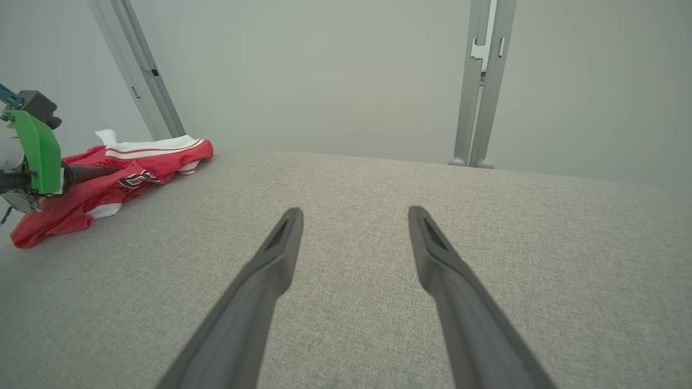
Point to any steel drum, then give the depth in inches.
I'd need a view that shows the steel drum, and this one doesn't.
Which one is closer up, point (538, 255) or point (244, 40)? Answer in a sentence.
I'd say point (538, 255).
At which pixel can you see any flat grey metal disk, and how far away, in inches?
I can't spot any flat grey metal disk.
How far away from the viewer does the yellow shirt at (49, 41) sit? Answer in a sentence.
I can't spot any yellow shirt.
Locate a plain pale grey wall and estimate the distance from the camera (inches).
(324, 69), 26.8 in
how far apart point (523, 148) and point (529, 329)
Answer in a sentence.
It comes to 21.6 in.
